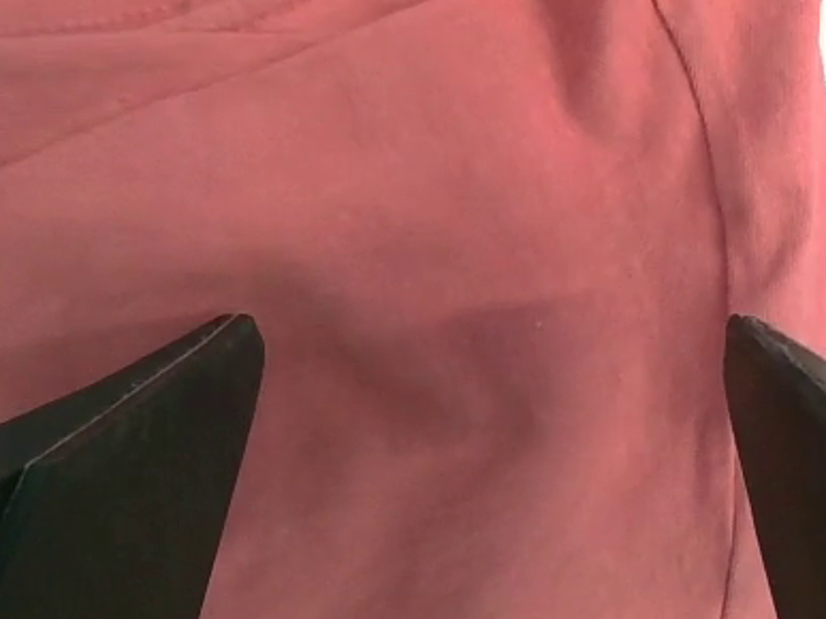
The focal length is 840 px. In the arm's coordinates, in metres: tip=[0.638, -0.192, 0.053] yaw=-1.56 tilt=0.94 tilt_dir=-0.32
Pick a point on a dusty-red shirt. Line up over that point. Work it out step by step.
Dusty-red shirt: pixel (479, 208)
Spot straight below the gripper: (440, 313)
Gap right in the image: about 0.008 m
Gap up in the image: about 0.022 m
Image right, in the arm's axes = (cos(yaw), sin(yaw)) = (cos(-1.56), sin(-1.56)) = (0.011, -1.000)
Image up, in the arm's axes = (-sin(yaw), cos(yaw)) = (1.000, 0.011)
Move = gap right * image right + gap up * image up = 0.008 * (0.011, -1.000) + 0.022 * (1.000, 0.011) = (0.022, -0.008) m
Goal = tip + move = (0.638, -0.192) + (0.022, -0.008) = (0.660, -0.200) m
Distance to move = sqrt(0.022^2 + (-0.008)^2) = 0.023 m
Lined up before moving (within 0.02 m)? 0.023 >= 0.02, so no
